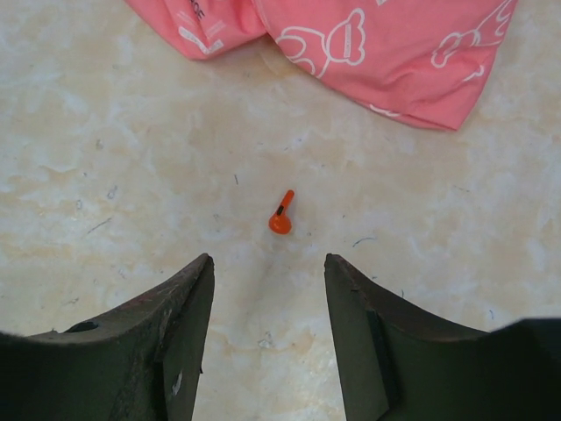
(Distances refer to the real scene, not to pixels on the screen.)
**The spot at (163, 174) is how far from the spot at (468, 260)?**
23.5 centimeters

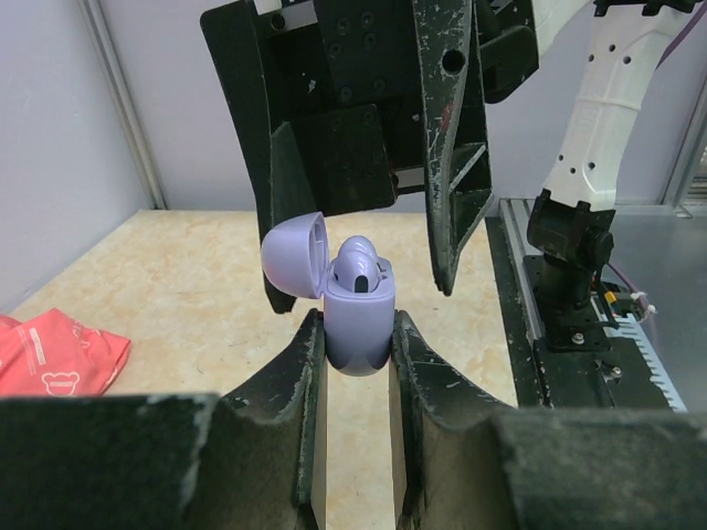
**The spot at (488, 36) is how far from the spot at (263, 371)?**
24.2 centimeters

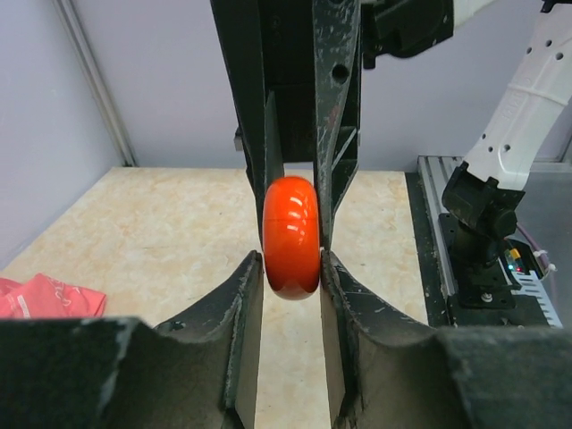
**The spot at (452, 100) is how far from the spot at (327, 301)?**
71.3 centimeters

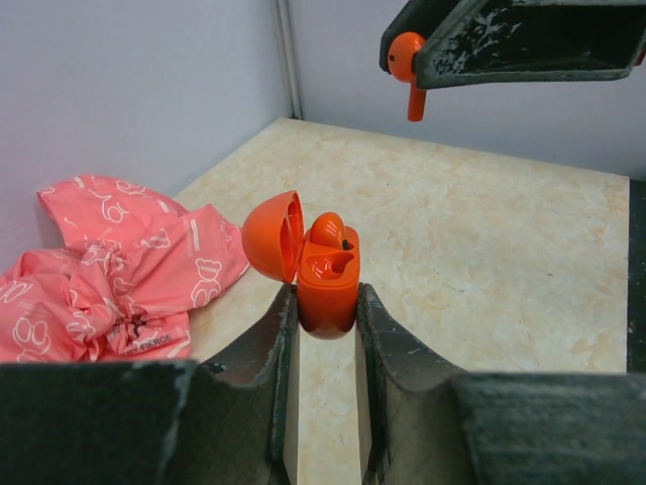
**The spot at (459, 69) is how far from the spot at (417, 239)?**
45.6 centimeters

